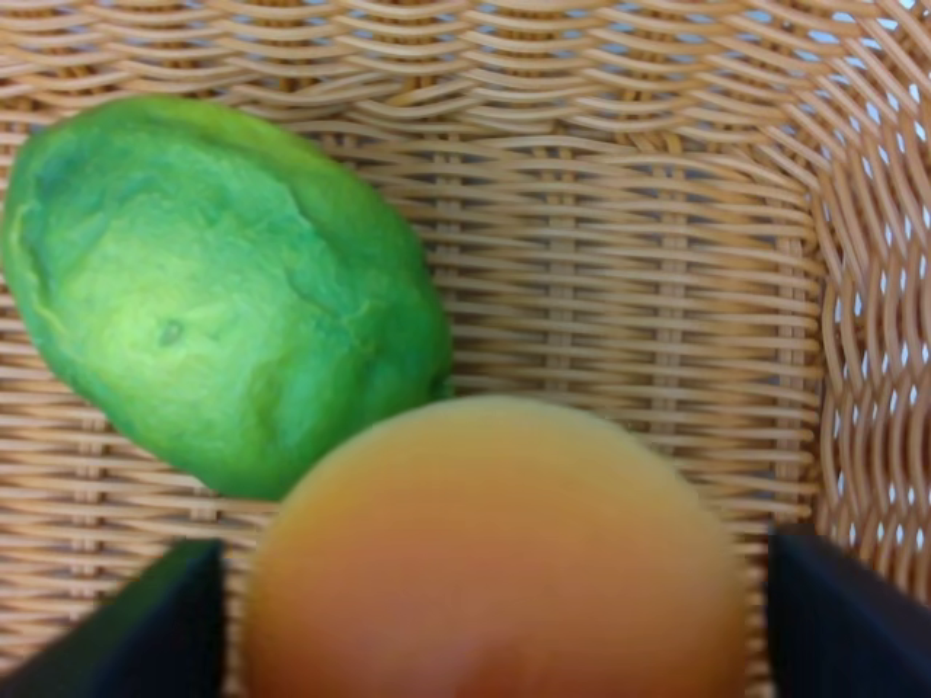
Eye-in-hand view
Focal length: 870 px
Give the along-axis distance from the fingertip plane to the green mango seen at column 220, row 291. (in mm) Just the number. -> 26
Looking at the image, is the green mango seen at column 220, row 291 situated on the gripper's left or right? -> left
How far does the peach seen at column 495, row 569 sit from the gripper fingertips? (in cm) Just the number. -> 3.2
